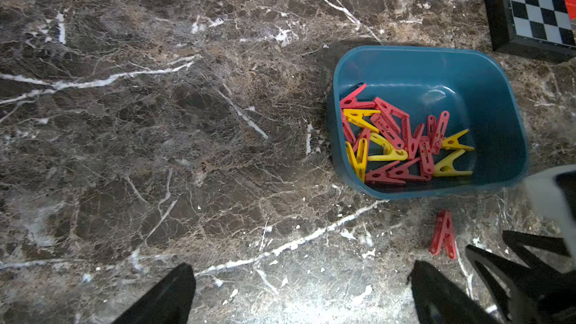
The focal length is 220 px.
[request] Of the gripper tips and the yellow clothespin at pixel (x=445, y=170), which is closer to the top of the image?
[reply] the yellow clothespin at pixel (x=445, y=170)
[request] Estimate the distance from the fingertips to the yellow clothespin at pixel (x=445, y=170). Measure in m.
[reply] 0.293 m
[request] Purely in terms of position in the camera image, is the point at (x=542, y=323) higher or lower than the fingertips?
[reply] lower
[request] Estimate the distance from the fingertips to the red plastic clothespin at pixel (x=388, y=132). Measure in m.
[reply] 0.244 m
